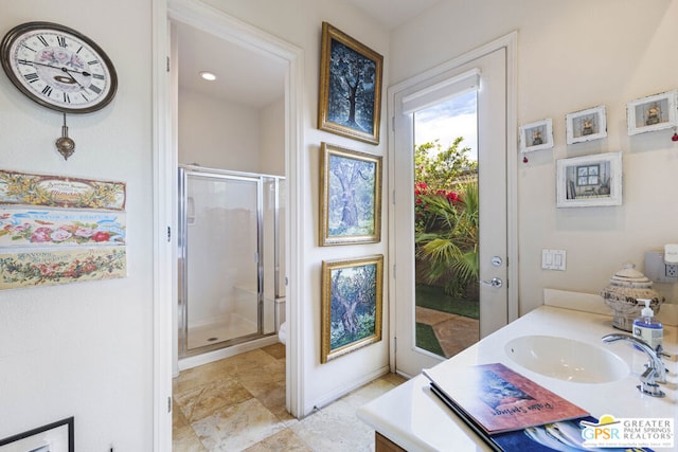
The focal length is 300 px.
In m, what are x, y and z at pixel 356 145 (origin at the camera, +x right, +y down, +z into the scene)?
(0.13, -0.62, 2.26)

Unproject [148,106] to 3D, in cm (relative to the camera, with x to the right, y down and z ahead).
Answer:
(-88, -56, 137)

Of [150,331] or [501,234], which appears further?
[501,234]

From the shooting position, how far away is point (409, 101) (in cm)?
228

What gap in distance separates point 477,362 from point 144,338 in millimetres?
1407

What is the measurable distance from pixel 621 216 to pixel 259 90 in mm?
3449

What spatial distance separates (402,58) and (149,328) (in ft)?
8.25

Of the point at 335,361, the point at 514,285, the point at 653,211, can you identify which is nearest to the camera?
the point at 653,211

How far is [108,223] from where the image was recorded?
1259 millimetres

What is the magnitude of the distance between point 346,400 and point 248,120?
3.51 meters

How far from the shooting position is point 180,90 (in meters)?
3.43

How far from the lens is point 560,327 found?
4.33 ft

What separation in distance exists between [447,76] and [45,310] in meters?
2.55

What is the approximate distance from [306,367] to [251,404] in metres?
0.52

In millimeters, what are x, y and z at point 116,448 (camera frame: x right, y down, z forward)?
(-970, 968, 1286)

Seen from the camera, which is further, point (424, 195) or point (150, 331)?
point (424, 195)

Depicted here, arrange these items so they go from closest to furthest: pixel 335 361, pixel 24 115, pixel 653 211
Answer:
pixel 24 115 < pixel 653 211 < pixel 335 361

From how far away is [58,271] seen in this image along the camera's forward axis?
1.15 meters

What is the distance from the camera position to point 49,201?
44.6 inches

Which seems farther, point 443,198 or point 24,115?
point 443,198

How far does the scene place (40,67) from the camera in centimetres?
111

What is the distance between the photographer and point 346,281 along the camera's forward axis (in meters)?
2.18

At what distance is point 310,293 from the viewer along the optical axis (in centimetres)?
201
